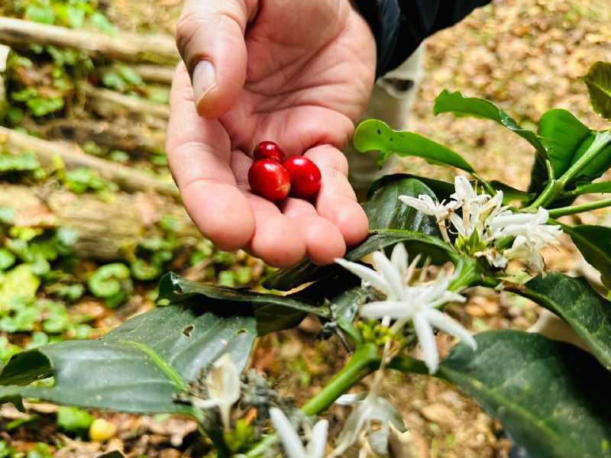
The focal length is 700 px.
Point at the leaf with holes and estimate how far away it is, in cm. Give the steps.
Pixel: (403, 145)
Edges: (354, 131), (472, 168)
Size in the image = √((472 - 354)² + (168 - 131)²) = 124 px
Actual size ≈ 4.2 cm
Depth = focal length × actual size / size in the image = 700 × 4.2 / 124 = 23.7 cm
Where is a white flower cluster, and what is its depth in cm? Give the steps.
Pixel: (489, 224)
Edges: (402, 195), (556, 244)
Size in the image = √((556 - 402)² + (244 - 195)²) = 162 px
Actual size ≈ 4.5 cm
Depth = focal length × actual size / size in the image = 700 × 4.5 / 162 = 19.4 cm
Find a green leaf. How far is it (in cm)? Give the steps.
Pixel: (360, 252)
Edges: (263, 282), (448, 244)
Size in the image = √((448 - 263)² + (282 - 244)²) = 189 px
Actual size ≈ 5.7 cm
Depth = focal length × actual size / size in the image = 700 × 5.7 / 189 = 21.1 cm
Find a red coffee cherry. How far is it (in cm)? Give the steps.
Pixel: (269, 179)
Edges: (250, 166), (287, 194)
Size in the image = √((287 - 250)² + (194 - 166)²) = 46 px
Actual size ≈ 1.6 cm
Depth = focal length × actual size / size in the image = 700 × 1.6 / 46 = 24.3 cm
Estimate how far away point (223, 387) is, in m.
0.16
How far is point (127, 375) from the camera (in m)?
0.17
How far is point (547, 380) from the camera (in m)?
0.17
